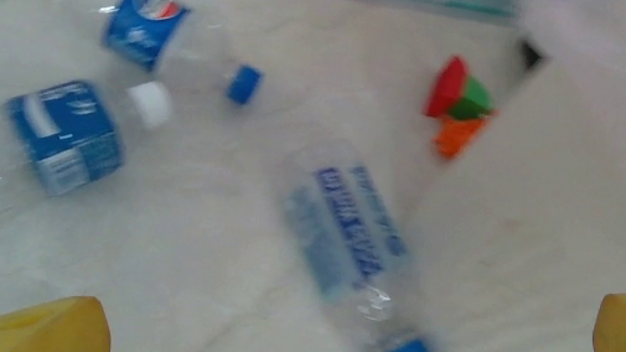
If the gripper swept sideways toward the blue-capped bottle at (177, 44), which of its sides, left or right, would the gripper reach last, as seen from the camera?
left
In the camera's view, would moving the gripper a little to the left bring it sideways nearer to the blue-capped bottle at (177, 44)?
yes
